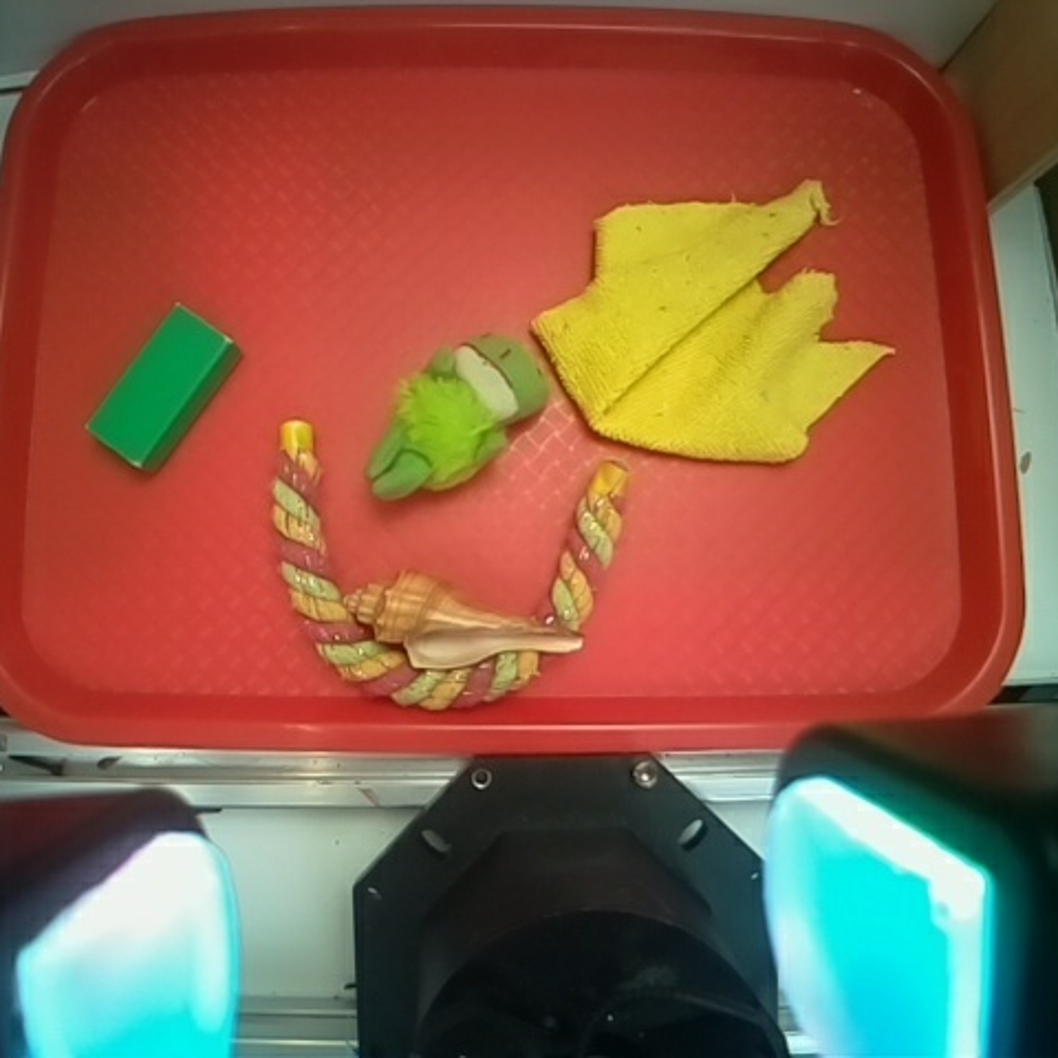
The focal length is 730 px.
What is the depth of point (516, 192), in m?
0.29
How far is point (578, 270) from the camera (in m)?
0.29
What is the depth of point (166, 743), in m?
0.26
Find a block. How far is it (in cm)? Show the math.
Pixel: (190, 358)
Opposite edges: (116, 453), (212, 326)
Apparent size = √((212 − 116)² + (453 − 326)²) = 159 px
Real size ≈ 5.9 cm
Depth = focal length × real size ÷ apparent size = 730 × 5.9 ÷ 159 = 27.1 cm
